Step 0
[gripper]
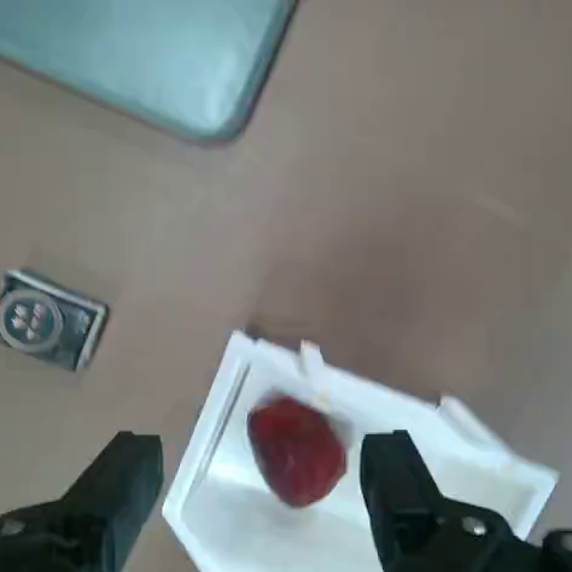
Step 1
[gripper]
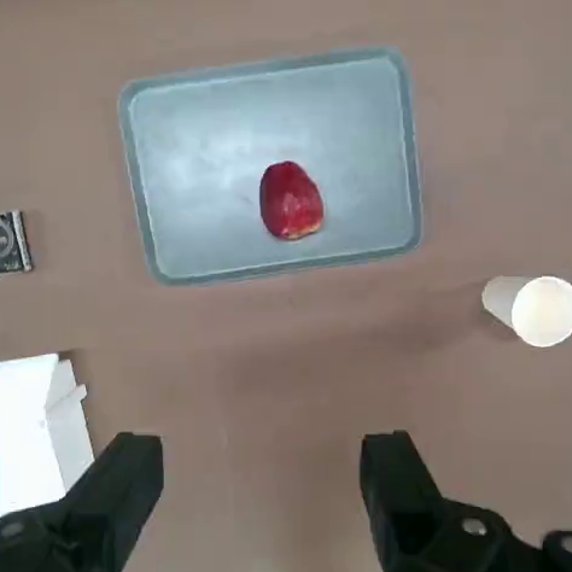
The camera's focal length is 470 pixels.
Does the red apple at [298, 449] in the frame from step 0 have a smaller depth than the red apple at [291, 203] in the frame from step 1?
yes
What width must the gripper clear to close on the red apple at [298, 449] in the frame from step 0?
2.5 inches
